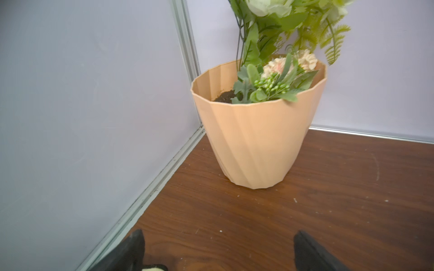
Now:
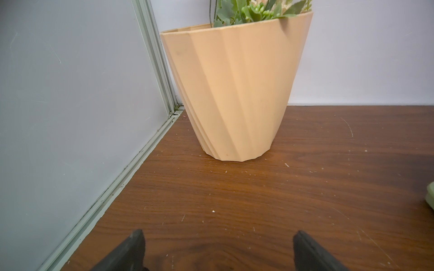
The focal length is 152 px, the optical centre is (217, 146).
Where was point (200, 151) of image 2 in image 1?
[220, 170]
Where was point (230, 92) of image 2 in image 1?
[241, 143]
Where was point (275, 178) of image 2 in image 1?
[281, 212]
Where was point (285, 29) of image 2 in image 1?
[290, 104]
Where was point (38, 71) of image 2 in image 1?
[108, 107]
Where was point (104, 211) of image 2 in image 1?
[143, 209]
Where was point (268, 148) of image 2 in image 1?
[281, 180]
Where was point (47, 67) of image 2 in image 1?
[114, 103]
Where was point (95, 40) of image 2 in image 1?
[146, 74]
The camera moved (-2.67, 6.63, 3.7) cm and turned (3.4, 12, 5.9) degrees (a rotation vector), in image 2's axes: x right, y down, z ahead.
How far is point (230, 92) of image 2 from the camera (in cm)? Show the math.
In image 1: (241, 143)
Lens distortion: small
Without the rotation = (241, 143) rotated by (-3.4, -12, -5.9) degrees = (209, 151)
Shift in y = 151 - 92 = 59 px
Pixels from centre = 151 - 146 = 5 px
Depth = (focal length * move down - pixels from centre * move ahead) / shift = (152 * 6.63 - 5 * 3.7) / 59 = (1007.76 - 18.5) / 59 = 989.26 / 59 = 16.8 cm
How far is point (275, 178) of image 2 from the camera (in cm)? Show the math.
In image 1: (281, 212)
Lens distortion: small, but non-square pixels can throw off triangulation
Depth by eye ~ 23.7 cm
